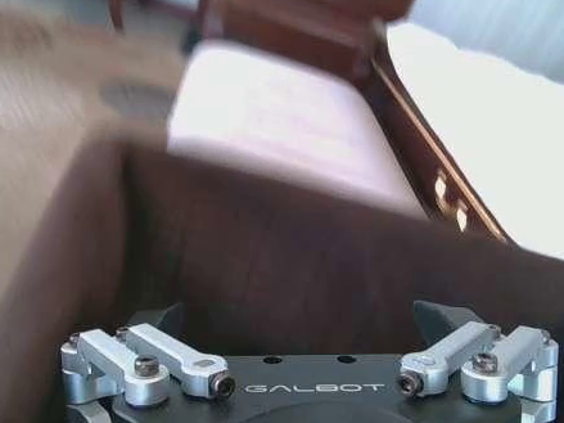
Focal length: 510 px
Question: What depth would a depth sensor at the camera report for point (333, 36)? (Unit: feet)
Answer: Roughly 4.6 ft.

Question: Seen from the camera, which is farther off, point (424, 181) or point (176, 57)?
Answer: Point (176, 57).

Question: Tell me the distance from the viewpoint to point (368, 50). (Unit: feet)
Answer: Roughly 4.8 ft.

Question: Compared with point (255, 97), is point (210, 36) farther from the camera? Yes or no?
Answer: Yes.

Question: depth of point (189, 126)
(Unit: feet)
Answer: Roughly 3.0 ft.

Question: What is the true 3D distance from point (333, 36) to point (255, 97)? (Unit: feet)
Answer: Roughly 1.5 ft.

